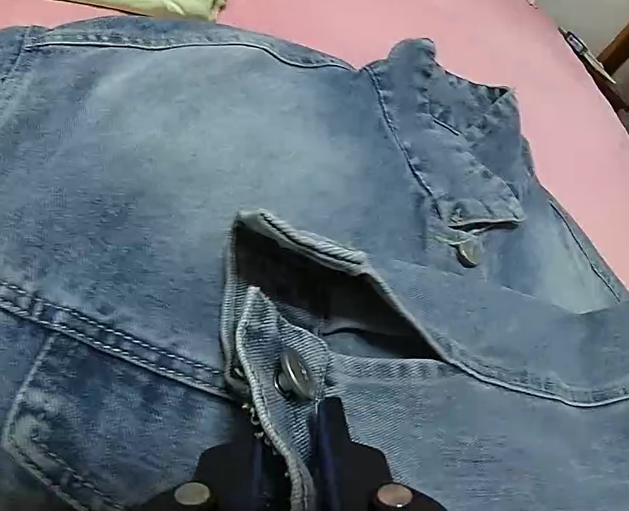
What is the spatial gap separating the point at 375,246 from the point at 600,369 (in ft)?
0.58

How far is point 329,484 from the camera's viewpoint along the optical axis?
8.1 cm

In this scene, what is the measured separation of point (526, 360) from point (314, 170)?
145 millimetres

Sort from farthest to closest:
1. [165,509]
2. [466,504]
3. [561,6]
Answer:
[561,6] > [466,504] > [165,509]

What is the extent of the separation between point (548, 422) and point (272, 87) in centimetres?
22.8

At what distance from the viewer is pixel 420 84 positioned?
29.5 centimetres

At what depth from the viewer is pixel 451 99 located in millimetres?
310

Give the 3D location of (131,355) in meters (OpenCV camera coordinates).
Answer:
(-0.055, 0.029, 0.119)

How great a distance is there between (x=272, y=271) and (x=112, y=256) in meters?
0.06

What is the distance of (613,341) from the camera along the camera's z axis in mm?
238

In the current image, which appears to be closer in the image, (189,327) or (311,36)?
(189,327)

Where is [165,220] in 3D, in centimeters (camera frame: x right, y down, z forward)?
(-5.4, -1.3, 15.1)

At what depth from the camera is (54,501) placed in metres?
0.09

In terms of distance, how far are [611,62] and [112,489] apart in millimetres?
2324

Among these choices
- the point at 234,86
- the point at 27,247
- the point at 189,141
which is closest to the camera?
the point at 27,247

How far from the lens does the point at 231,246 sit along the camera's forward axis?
0.520 feet

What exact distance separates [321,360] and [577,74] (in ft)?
3.40

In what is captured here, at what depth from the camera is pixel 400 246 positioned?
8.08 inches

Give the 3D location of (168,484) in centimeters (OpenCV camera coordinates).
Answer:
(-4.0, 6.3, 10.3)

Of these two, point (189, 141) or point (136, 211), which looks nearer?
point (136, 211)

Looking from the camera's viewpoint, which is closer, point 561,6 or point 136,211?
point 136,211

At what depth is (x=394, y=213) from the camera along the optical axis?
217mm

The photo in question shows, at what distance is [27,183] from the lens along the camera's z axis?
13.0cm
